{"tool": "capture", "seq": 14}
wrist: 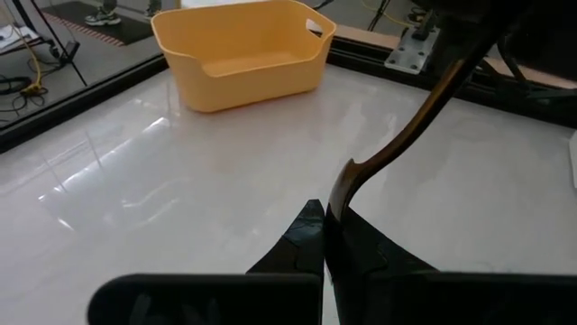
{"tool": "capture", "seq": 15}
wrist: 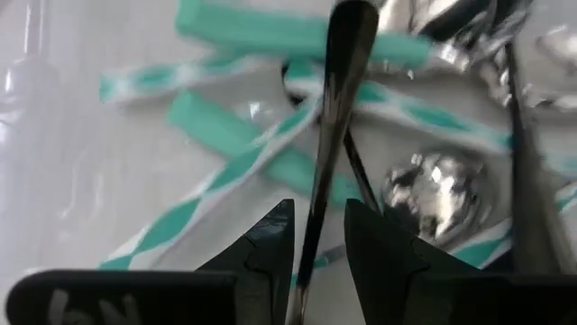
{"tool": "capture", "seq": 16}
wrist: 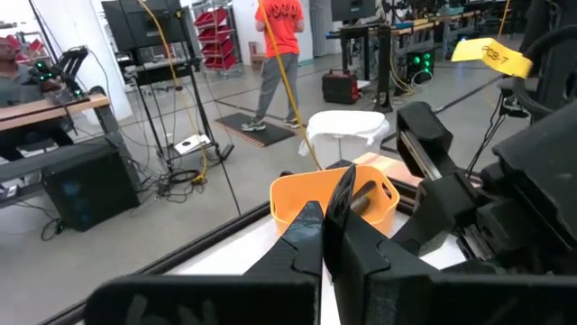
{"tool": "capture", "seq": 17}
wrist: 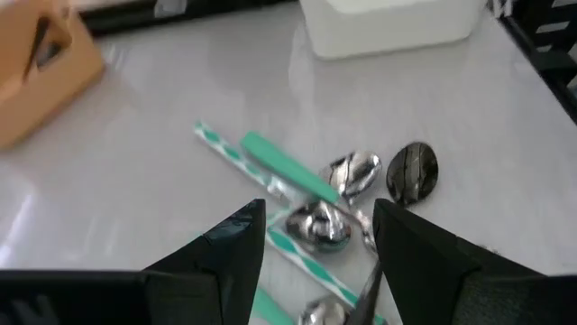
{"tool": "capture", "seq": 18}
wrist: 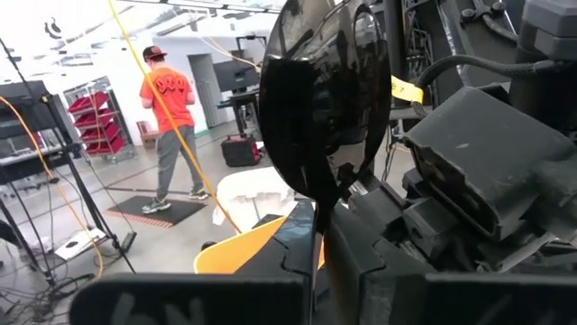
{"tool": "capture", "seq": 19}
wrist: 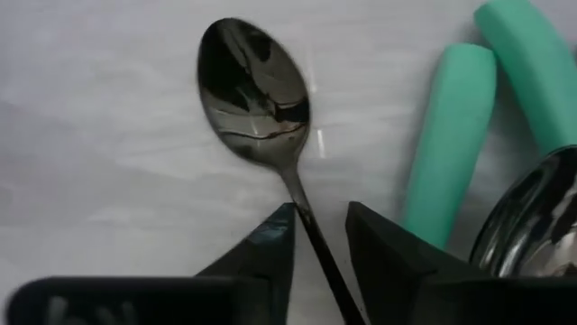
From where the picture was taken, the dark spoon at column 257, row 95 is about 4.0 inches away.
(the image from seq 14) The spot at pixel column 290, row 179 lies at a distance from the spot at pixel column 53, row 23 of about 140.8 inches.
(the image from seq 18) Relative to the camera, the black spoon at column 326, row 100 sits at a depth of 3.2 inches.
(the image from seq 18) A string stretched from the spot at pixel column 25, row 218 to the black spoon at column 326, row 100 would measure 144.2 inches.
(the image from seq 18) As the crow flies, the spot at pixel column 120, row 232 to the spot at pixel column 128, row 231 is 3.2 inches.
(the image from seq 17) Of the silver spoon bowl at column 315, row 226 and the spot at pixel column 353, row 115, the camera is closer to the silver spoon bowl at column 315, row 226.
